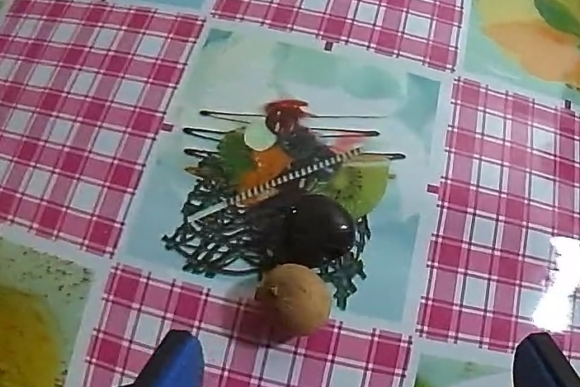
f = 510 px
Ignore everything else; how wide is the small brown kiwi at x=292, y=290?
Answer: Approx. 2 cm
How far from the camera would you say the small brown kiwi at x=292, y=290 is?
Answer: Approx. 17 cm
